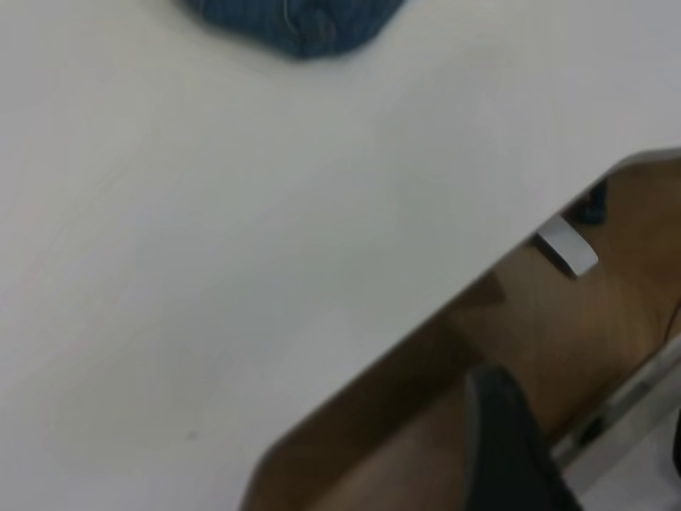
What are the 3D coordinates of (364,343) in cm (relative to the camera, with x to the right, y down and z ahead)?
(1.1, 5.2, 42.0)

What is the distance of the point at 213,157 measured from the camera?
47.3 centimetres

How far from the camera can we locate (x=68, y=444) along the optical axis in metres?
0.392

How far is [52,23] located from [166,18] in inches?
3.61

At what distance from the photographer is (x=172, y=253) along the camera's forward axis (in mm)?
436

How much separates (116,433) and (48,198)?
0.174 metres

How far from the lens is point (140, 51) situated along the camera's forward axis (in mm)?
521

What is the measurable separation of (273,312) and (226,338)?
1.35 inches

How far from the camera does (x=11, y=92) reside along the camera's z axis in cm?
50.3

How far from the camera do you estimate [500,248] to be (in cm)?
44.6

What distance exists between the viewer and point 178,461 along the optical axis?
393 mm

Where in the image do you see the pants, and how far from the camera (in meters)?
[303,25], 0.505 meters

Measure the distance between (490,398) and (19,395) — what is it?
0.370 meters

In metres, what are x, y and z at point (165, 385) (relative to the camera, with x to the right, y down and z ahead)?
(-0.113, 0.076, 0.406)

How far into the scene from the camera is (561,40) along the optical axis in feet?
1.720
